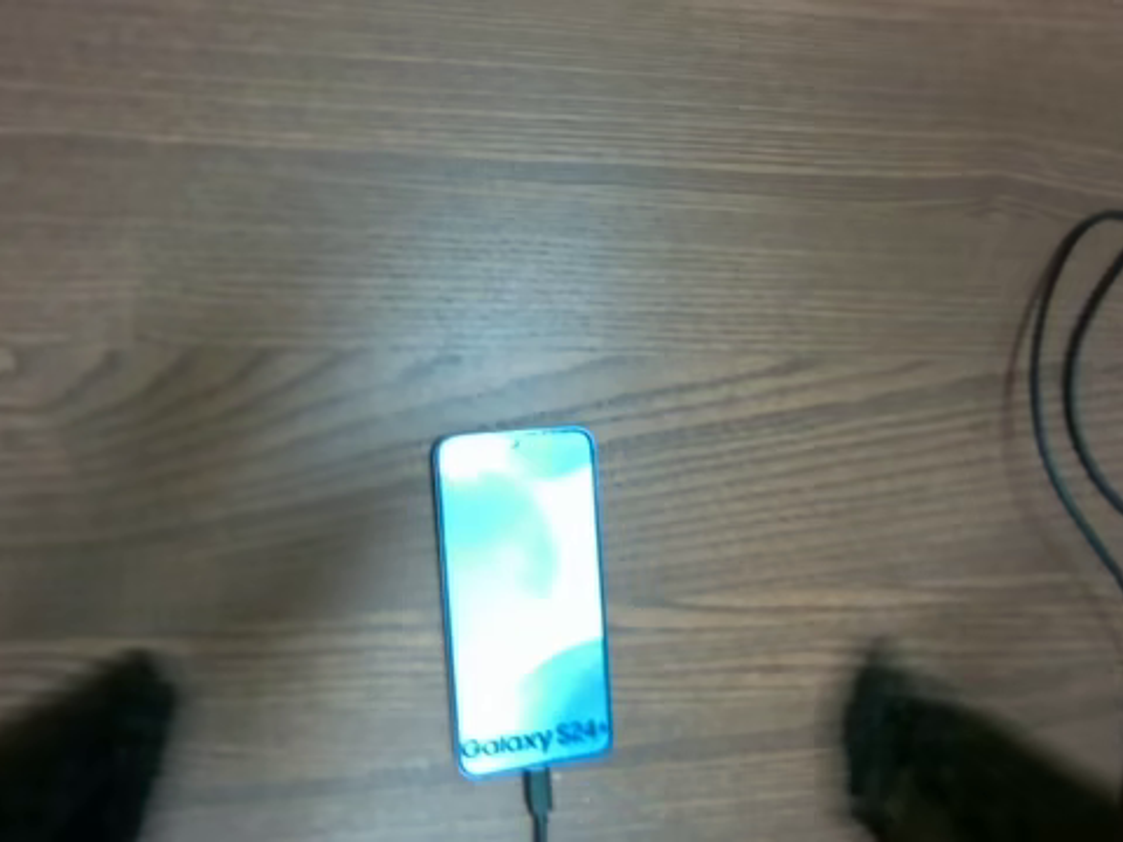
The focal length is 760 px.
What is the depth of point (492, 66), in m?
0.35
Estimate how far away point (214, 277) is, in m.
0.33
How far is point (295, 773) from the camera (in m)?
0.34
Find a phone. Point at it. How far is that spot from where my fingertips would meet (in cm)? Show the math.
Where the fingertips would meet: at (509, 691), depth ≈ 9.5 cm
Phone: at (518, 478), depth ≈ 35.1 cm
Forward = object depth − fingertip depth = 35.1 − 9.5 = 25.6 cm
Right of the fingertips ≈ 0.2 cm
Down from the fingertips ≈ -0.8 cm
Total distance = √(forward² + right² + down²) = √(25.6² + 0.2² + (-0.8)²) = 25.6 cm
